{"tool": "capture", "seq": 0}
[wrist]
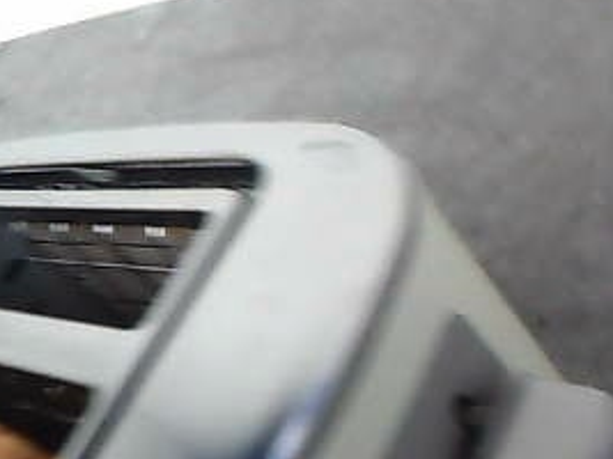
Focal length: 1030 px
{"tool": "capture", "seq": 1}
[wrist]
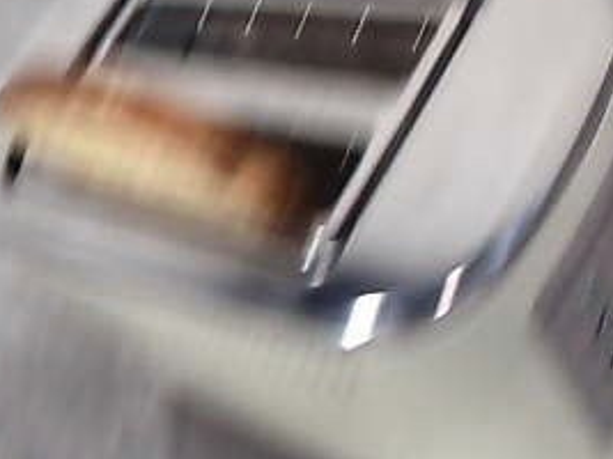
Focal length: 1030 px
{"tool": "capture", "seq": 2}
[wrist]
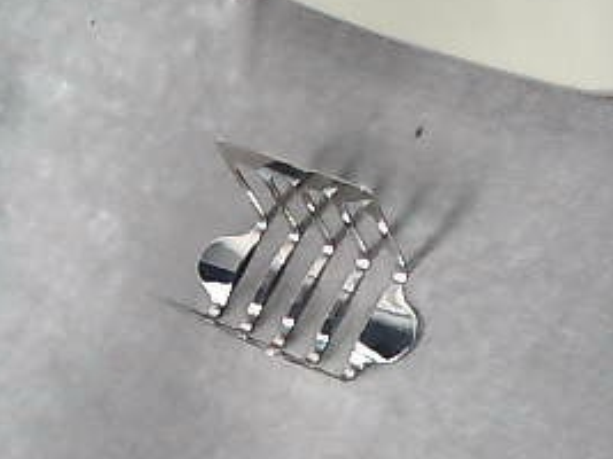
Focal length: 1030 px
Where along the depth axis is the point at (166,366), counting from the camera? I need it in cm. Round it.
approximately 48 centimeters
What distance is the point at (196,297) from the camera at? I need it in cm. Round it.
approximately 49 centimeters
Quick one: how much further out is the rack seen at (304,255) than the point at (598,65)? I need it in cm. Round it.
approximately 6 centimeters
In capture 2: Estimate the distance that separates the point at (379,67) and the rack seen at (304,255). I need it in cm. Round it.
approximately 10 centimeters
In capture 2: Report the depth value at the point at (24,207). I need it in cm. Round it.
approximately 55 centimeters
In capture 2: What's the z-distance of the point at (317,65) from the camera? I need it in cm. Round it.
approximately 51 centimeters
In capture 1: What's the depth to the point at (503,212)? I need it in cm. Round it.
approximately 28 centimeters
